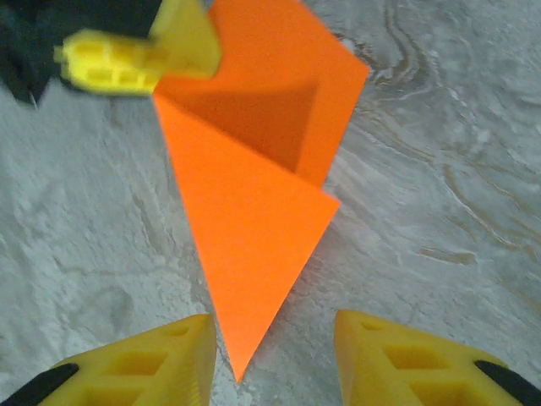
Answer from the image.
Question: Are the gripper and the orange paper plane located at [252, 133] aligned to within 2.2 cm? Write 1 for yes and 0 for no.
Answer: 0

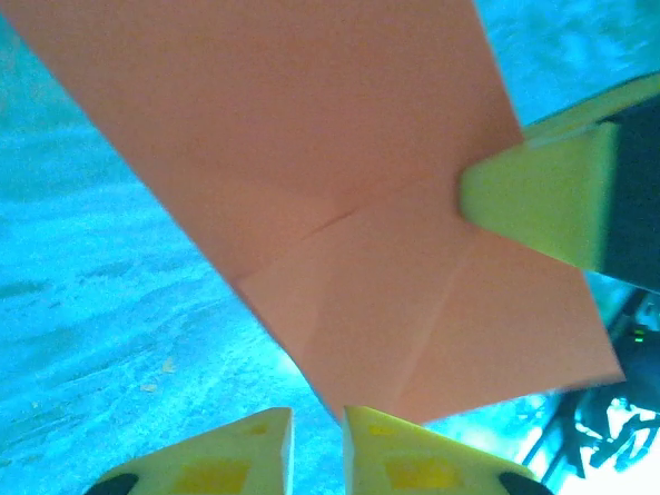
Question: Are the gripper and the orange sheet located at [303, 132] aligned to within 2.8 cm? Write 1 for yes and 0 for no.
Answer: 0

